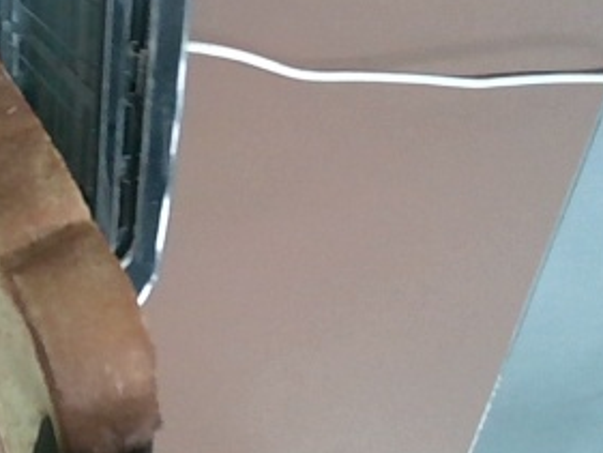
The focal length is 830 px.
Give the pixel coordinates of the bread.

[20, 224]

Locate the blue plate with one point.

not in the image

